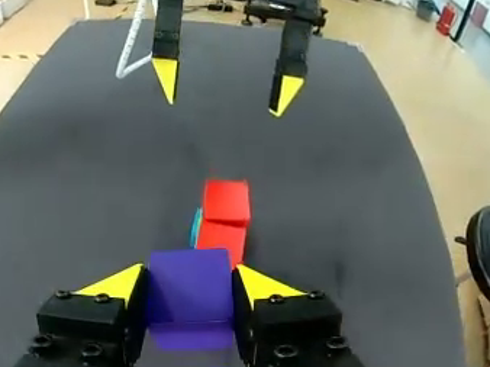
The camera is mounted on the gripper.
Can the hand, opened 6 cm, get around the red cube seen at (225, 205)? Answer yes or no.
Yes
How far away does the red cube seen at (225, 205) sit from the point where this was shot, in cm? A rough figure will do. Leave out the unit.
20
